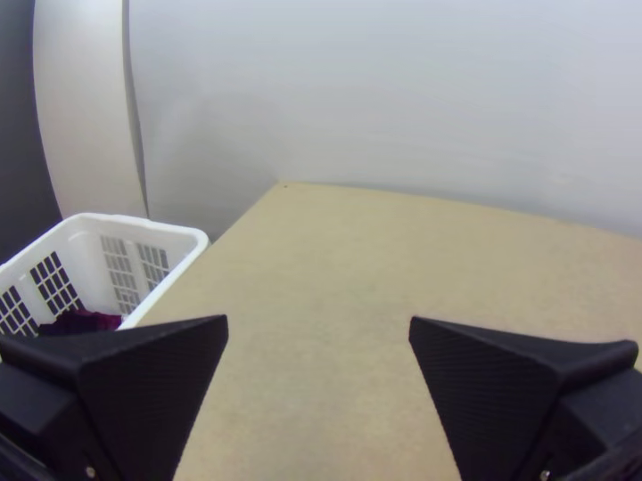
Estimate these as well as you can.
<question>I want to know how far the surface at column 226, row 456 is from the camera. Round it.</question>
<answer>17 centimetres.</answer>
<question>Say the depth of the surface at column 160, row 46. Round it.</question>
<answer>52 centimetres.</answer>
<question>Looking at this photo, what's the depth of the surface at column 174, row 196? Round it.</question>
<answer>70 centimetres.</answer>
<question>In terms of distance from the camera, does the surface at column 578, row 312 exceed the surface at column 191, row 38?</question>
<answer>No.</answer>
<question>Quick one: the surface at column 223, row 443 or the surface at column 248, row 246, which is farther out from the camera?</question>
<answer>The surface at column 248, row 246.</answer>
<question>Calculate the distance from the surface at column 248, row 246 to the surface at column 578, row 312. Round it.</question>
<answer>44 centimetres.</answer>
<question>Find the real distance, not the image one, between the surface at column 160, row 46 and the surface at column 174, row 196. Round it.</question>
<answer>37 centimetres.</answer>
